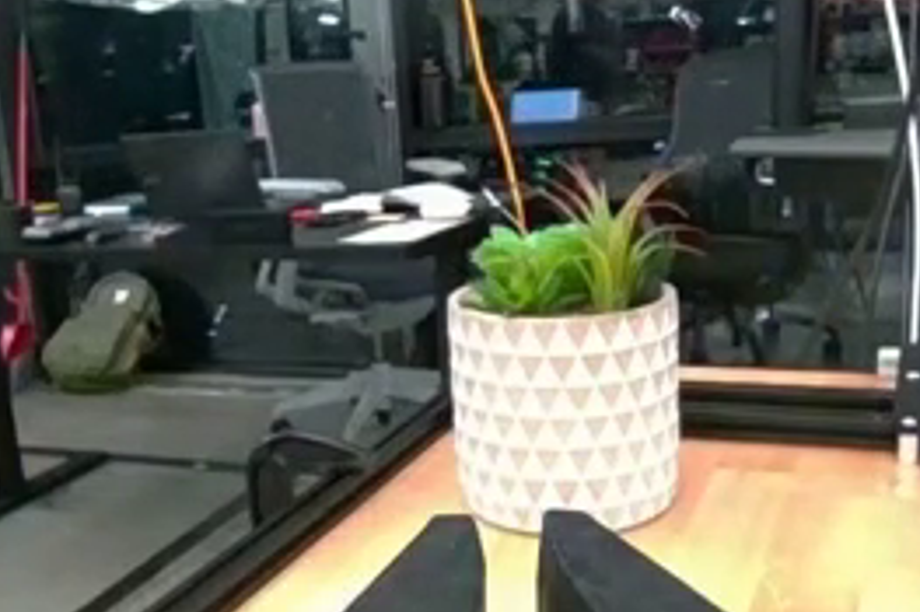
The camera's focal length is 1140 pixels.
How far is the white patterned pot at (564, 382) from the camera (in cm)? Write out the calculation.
Physical span ~ 12.3 cm
Opposite edges: (456, 409), (676, 409)
Apparent span = 676 - 456 = 220 px
Distance from the camera = focal length * physical span / apparent span = 1140 * 12.3 / 220 = 63.7 cm
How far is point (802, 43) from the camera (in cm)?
124.4
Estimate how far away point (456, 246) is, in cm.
214.6
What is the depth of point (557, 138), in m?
3.49
